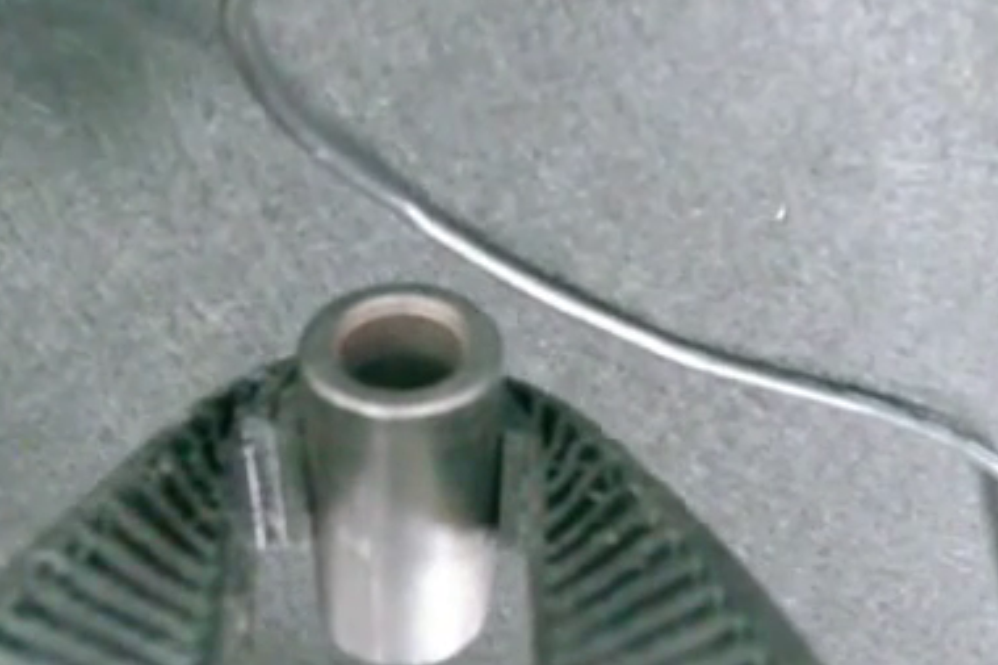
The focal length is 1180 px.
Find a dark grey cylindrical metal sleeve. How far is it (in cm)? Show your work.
Location: (400, 361)
Edge pixels: (308, 477), (497, 477)
Size in pixels = 497 - 308 = 189 px
Real size ≈ 1.9 cm
Depth = focal length * real size / size in pixels = 1180 * 1.9 / 189 = 11.9 cm
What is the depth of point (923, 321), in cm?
19.1
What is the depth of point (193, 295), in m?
0.19
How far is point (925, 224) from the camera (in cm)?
18.2
